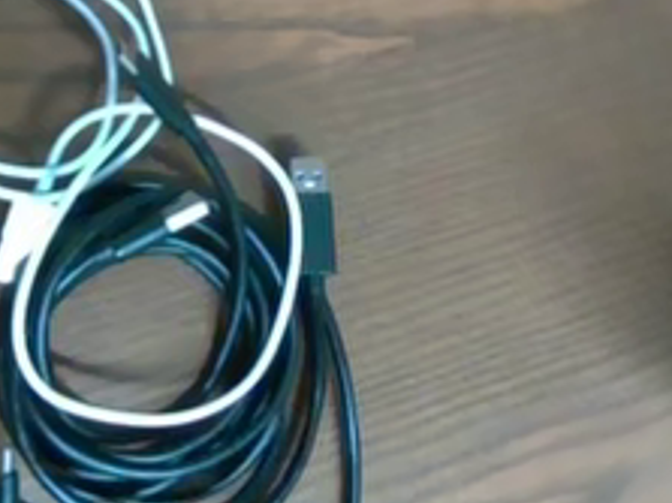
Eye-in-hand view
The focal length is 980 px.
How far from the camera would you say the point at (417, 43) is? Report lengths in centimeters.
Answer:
Around 37.4 cm.
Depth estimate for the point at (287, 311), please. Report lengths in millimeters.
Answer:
Its depth is about 307 mm.
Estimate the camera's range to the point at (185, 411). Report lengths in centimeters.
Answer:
Its depth is about 29.2 cm.
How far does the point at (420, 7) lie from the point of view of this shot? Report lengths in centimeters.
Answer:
37.8 cm, roughly.
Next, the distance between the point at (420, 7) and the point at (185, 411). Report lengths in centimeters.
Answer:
Roughly 18.3 cm.
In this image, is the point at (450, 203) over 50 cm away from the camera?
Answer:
no
